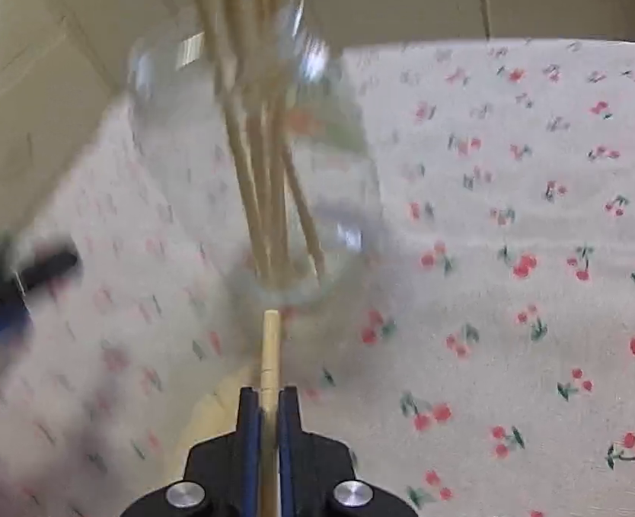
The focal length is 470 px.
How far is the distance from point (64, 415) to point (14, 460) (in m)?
0.039

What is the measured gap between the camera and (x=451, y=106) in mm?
267

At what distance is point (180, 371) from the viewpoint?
0.200 m

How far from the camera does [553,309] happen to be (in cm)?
16.9

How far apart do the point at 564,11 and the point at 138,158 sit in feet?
2.809

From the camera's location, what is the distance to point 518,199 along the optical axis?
209mm

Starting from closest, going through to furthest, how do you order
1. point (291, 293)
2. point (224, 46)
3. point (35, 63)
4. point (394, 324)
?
point (224, 46)
point (394, 324)
point (291, 293)
point (35, 63)

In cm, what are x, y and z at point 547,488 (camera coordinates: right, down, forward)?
(7.8, 7.3, 12.8)

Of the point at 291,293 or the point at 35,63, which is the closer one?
the point at 291,293

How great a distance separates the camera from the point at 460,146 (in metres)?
0.243

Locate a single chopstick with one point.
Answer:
[270,347]

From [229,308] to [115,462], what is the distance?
0.089 metres

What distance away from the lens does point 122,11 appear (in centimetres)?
107.6

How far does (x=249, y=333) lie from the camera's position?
20.4cm

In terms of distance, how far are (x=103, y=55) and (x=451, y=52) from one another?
4.201 feet

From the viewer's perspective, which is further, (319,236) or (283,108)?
(319,236)

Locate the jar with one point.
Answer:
(282, 168)

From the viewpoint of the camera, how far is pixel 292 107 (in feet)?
0.496

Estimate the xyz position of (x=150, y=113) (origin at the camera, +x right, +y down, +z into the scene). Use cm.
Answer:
(-5.5, -4.9, 14.5)
